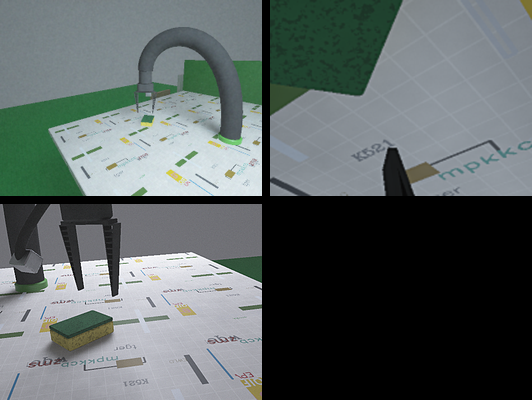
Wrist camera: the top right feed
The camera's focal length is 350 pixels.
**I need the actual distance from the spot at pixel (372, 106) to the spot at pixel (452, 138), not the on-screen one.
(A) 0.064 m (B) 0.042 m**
A

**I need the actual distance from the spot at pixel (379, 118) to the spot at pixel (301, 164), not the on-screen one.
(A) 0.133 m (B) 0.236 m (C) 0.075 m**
C

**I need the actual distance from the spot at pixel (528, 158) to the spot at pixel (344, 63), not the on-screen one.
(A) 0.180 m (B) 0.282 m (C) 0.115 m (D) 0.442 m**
A

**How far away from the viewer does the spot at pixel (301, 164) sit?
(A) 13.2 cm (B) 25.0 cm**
B

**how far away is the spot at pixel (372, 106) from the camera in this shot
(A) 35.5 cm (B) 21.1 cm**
B

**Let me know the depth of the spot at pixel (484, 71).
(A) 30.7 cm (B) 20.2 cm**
B

